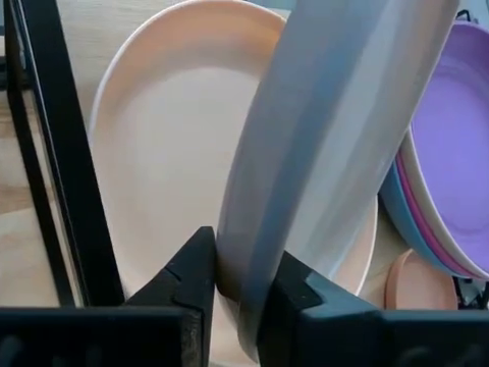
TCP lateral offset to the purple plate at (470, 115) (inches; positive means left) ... -9
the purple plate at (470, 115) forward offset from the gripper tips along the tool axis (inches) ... 7
